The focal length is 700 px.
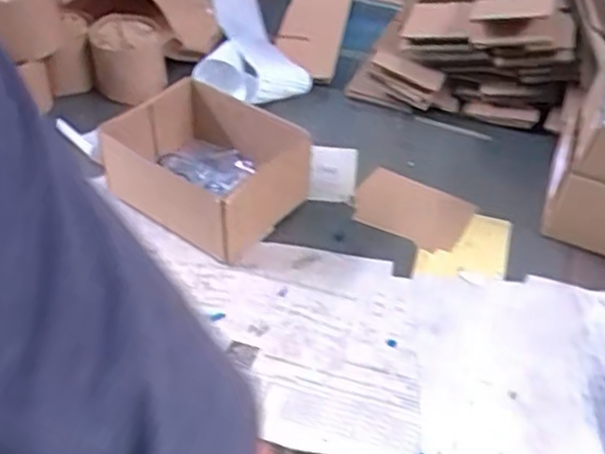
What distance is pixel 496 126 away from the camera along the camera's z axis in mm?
929

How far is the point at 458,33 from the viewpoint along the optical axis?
895 millimetres

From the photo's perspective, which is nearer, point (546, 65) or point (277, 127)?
point (277, 127)

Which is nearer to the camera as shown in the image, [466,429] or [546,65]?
[466,429]

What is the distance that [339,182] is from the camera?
0.833 m

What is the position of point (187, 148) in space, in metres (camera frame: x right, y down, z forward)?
(-0.139, -0.095, 0.843)

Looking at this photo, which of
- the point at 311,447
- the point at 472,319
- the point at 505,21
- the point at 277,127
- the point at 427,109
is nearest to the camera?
the point at 311,447

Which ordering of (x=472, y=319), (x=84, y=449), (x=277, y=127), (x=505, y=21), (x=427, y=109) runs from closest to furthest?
1. (x=84, y=449)
2. (x=472, y=319)
3. (x=277, y=127)
4. (x=505, y=21)
5. (x=427, y=109)

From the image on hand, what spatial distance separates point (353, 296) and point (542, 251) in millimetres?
233

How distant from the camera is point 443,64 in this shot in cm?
93.4

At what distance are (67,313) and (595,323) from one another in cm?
59.5

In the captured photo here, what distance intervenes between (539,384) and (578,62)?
42.6 cm

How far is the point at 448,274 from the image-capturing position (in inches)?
28.93

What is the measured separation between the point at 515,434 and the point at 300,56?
2.159 feet

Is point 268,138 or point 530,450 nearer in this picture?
point 530,450

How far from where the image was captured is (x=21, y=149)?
20.4cm

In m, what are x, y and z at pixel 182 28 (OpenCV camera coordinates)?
(-0.181, -0.301, 1.054)

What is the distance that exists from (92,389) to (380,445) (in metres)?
0.416

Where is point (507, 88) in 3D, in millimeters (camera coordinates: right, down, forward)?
(268, -181, 917)

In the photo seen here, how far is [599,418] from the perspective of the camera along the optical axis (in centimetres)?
61.4

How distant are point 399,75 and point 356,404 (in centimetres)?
46.5

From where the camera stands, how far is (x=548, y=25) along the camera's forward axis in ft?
2.733

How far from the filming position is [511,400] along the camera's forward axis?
626mm
